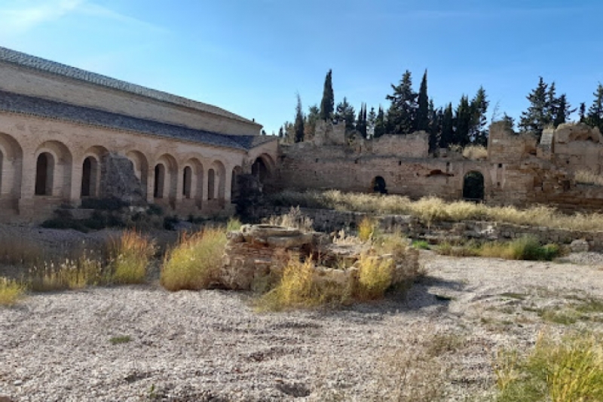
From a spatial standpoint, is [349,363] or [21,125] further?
[21,125]

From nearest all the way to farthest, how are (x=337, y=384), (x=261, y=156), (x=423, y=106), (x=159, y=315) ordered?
1. (x=337, y=384)
2. (x=159, y=315)
3. (x=261, y=156)
4. (x=423, y=106)

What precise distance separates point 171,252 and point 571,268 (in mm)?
10180

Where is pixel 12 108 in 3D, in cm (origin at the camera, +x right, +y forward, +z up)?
(-941, 1552, 302)

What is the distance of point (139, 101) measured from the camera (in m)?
23.7

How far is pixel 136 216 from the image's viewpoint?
17.4 m

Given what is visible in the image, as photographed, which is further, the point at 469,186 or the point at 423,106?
the point at 423,106

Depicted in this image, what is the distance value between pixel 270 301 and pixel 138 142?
48.7ft

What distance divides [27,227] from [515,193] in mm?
20329

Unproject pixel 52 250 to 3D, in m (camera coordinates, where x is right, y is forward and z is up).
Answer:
(-5.98, 11.45, -1.18)

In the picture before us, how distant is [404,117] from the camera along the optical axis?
39781 millimetres

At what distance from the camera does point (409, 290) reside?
28.6 feet

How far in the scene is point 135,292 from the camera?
8031mm

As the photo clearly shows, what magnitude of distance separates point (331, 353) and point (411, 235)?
510 inches

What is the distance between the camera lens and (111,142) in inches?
741

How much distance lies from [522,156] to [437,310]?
18.6 meters

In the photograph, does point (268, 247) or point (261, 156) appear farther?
point (261, 156)

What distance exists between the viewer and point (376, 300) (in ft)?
25.5

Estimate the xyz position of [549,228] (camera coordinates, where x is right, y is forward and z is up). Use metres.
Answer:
(8.15, 15.63, -0.89)

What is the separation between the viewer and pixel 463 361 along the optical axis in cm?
480

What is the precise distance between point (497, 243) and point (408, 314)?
31.0 ft

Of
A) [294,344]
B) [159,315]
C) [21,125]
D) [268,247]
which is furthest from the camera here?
[21,125]

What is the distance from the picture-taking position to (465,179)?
102 ft
